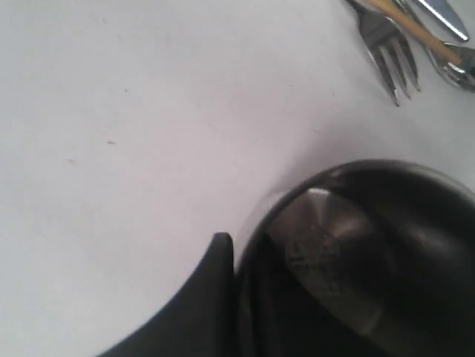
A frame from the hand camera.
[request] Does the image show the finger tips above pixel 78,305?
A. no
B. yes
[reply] B. yes
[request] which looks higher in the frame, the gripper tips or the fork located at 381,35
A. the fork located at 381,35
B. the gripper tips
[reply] A. the fork located at 381,35
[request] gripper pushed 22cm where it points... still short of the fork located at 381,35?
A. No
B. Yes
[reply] A. No
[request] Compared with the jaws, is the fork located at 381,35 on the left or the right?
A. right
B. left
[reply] A. right
